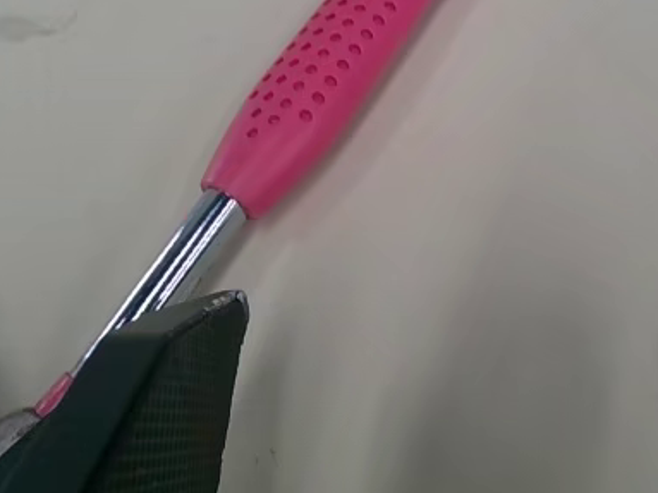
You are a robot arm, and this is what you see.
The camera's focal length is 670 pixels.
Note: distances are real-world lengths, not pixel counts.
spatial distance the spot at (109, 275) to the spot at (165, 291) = 0.7 inches.
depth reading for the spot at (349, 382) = 4.8 inches.
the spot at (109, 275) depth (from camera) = 5.6 inches.
